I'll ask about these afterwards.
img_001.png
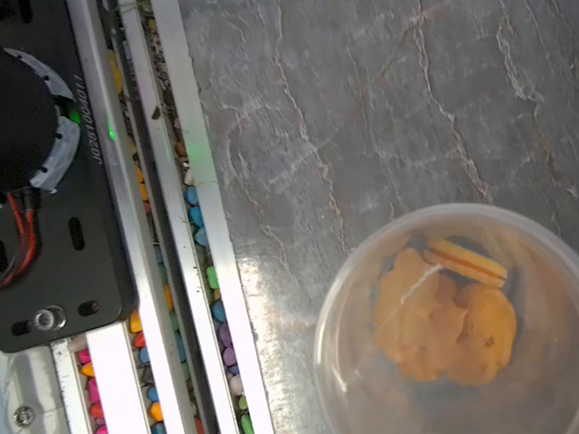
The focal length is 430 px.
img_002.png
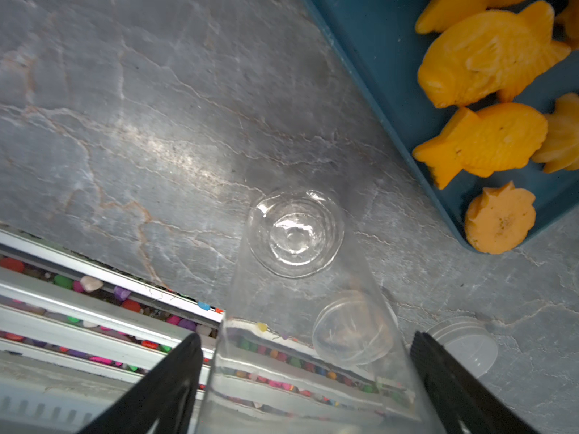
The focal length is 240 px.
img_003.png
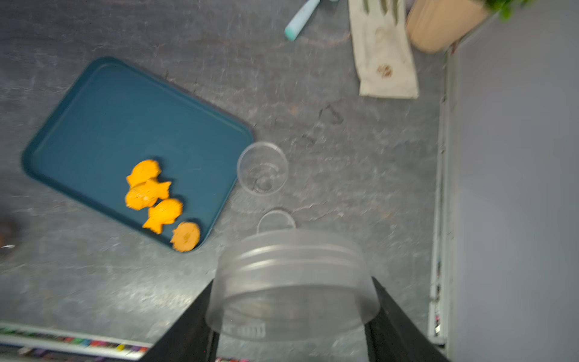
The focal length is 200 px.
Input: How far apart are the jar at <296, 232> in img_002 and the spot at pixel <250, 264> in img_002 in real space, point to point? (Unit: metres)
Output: Roughly 0.036 m.
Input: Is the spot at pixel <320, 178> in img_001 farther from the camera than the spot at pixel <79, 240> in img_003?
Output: No.
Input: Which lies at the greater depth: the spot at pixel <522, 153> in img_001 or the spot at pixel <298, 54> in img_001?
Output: The spot at pixel <298, 54> in img_001.
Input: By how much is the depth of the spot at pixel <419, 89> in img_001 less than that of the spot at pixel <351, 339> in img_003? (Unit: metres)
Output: 0.128 m.
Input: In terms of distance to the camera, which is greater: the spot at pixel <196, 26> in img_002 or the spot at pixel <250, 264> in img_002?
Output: The spot at pixel <250, 264> in img_002.
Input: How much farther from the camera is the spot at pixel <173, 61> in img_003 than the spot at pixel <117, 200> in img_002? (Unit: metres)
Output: 0.239 m.
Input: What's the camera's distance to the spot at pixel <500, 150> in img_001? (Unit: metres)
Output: Roughly 0.201 m.
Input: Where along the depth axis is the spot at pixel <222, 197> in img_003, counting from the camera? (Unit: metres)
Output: Roughly 0.348 m.
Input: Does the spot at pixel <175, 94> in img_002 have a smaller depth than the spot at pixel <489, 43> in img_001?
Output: Yes.
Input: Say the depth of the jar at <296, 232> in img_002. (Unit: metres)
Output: Roughly 0.153 m.
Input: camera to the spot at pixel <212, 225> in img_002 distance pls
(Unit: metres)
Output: Roughly 0.150 m.
